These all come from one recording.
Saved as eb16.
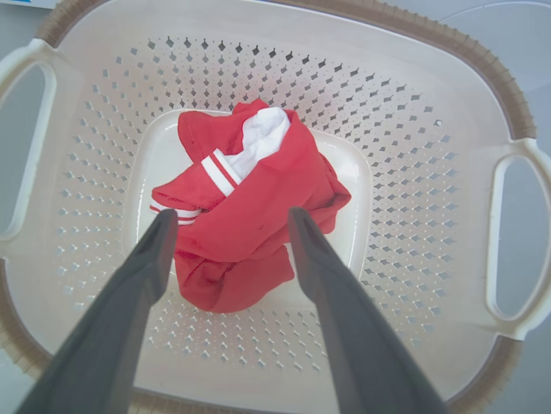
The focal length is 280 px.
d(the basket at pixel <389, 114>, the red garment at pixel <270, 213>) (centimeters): 14.0
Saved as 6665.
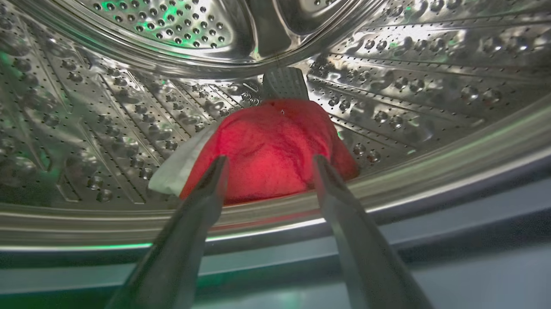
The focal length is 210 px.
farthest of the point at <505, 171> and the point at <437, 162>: point at <437, 162>
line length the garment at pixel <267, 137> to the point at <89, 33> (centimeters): 28.6
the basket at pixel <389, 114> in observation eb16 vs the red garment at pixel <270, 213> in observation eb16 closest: red garment
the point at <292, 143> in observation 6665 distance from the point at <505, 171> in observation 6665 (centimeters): 11.4
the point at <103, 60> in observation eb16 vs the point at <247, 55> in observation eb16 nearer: point at <103, 60> in observation eb16
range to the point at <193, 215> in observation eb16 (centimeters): 22.7
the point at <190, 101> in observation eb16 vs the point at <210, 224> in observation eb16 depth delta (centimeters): 5.9
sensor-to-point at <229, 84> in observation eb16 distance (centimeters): 25.3
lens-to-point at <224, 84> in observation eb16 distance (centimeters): 25.3
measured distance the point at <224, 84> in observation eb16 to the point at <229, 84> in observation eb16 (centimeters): 0.5
